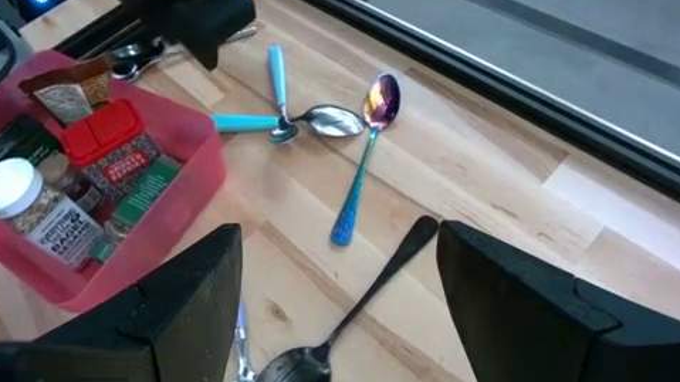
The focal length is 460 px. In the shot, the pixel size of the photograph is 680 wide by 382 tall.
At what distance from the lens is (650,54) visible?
5.231 ft

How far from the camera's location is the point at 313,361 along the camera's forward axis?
13.02 inches

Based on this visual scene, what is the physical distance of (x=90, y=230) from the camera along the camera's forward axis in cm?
37.4

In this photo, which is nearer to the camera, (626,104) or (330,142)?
(330,142)

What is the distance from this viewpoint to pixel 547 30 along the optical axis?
1696 mm

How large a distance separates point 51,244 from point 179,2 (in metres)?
0.226

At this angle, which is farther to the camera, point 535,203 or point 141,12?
point 141,12

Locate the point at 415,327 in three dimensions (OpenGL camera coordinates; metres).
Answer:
(0.054, -0.099, -0.346)

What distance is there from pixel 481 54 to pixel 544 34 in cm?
24.7

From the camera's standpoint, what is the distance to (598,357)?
0.215ft

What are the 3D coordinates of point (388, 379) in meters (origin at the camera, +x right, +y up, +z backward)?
(0.033, -0.131, -0.330)

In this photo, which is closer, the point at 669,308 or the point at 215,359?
the point at 215,359

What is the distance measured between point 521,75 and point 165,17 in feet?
4.705

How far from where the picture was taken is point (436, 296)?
0.357 m

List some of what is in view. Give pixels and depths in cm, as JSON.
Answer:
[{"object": "red packet", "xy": [117, 154], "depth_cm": 36.4}, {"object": "white-lidded jar", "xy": [10, 186], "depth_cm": 30.9}]

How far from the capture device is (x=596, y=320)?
0.222 ft

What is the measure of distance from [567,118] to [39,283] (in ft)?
1.515

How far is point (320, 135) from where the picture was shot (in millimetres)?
445
